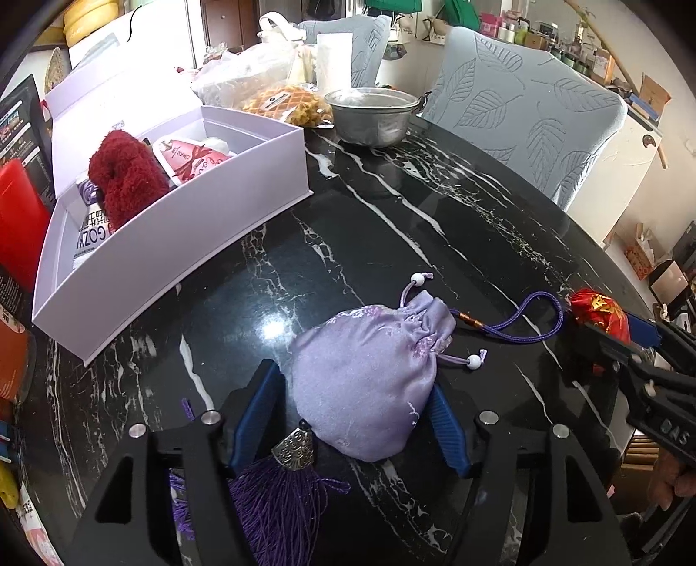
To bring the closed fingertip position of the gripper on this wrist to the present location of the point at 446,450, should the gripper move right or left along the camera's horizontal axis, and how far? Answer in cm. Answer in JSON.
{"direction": "right", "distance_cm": 3.4}

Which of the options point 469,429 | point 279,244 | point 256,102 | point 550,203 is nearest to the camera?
point 469,429

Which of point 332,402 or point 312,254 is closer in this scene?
point 332,402

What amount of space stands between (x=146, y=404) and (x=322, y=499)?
106mm

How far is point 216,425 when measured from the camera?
0.07 meters

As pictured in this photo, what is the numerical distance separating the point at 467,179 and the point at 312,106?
0.611 ft

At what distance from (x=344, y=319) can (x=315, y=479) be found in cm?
7.2

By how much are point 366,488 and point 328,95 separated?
12.72 inches

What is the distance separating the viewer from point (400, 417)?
0.09 meters

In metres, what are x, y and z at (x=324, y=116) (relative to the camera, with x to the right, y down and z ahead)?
(-0.025, -0.205, 0.259)

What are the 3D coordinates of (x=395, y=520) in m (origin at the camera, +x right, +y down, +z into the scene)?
(0.021, 0.099, 0.084)

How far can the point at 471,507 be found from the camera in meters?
0.04

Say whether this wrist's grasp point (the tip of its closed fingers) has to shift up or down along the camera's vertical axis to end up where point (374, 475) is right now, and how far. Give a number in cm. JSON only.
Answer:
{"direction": "down", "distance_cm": 4.4}

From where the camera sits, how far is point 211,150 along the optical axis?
0.18 metres

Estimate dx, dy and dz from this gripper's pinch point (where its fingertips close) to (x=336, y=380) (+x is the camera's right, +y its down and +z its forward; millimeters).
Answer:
(-3, -4, -37)

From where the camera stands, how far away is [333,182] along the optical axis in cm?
21.3

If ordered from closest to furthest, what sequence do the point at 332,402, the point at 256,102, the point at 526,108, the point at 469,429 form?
the point at 469,429 → the point at 332,402 → the point at 256,102 → the point at 526,108

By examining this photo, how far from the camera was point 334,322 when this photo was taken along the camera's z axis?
0.348 ft

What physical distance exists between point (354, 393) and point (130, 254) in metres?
0.14

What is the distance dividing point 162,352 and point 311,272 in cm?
10.3

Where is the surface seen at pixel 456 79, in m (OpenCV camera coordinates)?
(0.250, -0.490, 0.420)

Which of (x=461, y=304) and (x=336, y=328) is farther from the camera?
(x=461, y=304)

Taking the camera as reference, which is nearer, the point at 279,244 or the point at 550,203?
the point at 279,244

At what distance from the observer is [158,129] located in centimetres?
21.5

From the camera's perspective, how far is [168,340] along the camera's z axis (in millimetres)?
131

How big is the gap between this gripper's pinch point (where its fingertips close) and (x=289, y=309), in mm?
43

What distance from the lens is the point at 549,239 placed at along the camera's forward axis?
184 mm
